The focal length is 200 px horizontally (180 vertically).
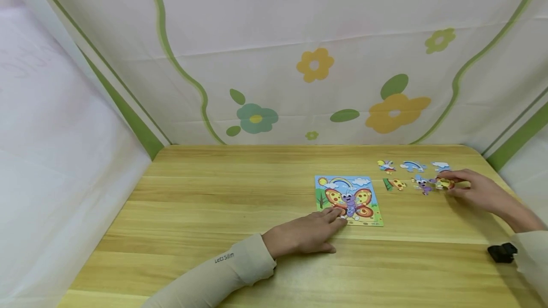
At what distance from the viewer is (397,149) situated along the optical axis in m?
0.617

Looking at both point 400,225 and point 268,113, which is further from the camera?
point 268,113

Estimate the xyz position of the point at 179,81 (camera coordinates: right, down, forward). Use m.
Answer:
(-0.236, -0.201, 0.496)

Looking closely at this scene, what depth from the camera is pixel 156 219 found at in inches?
20.07

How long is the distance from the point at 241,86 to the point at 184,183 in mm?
350

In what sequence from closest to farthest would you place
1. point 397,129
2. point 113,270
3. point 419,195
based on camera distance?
point 113,270, point 419,195, point 397,129

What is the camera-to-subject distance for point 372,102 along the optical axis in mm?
514

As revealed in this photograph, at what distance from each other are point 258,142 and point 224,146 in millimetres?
124

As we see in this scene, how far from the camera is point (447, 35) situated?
379mm

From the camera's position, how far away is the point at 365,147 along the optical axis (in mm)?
632

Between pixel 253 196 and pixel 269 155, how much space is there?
161mm

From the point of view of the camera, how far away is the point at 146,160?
0.634 meters

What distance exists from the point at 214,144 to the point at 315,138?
13.54 inches

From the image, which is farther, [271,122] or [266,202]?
[271,122]

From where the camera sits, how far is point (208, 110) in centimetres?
56.8

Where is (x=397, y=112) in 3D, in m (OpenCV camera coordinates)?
(0.330, -0.125, 0.534)

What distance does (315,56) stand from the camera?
42.4cm

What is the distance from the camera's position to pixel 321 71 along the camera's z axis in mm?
453

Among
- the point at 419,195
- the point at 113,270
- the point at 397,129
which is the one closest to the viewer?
the point at 113,270

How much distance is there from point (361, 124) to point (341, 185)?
20.8cm

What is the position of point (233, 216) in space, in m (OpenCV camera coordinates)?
(-0.103, 0.174, 0.501)

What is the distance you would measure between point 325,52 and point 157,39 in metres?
0.354

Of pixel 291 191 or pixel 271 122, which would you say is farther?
pixel 271 122
